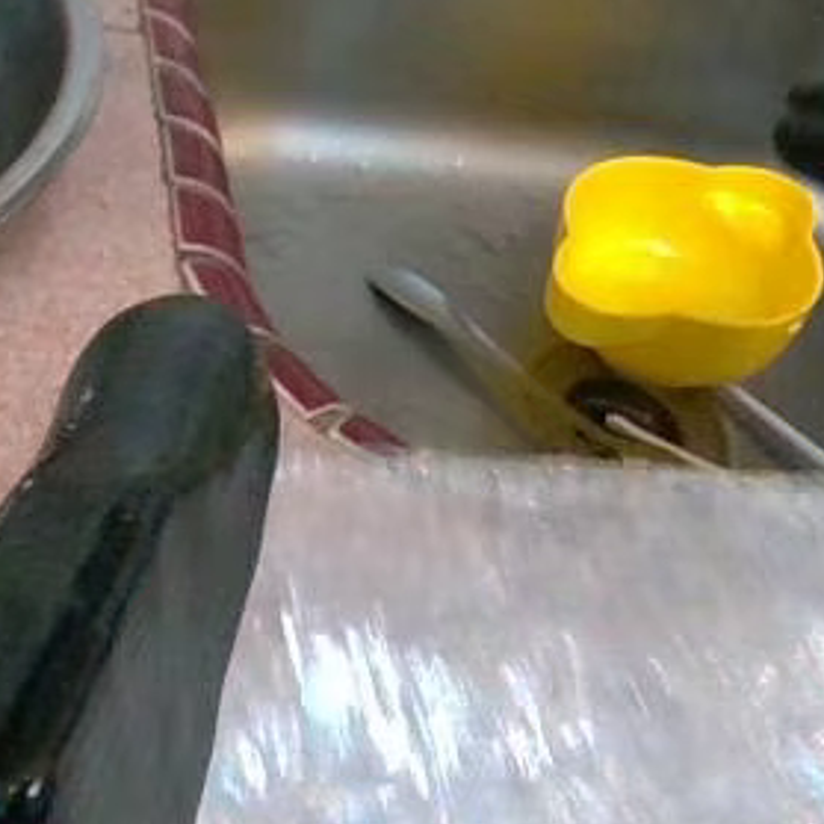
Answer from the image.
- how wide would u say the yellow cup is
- Roughly 4.3 in.
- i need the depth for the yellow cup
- Estimated at 18.8 in.
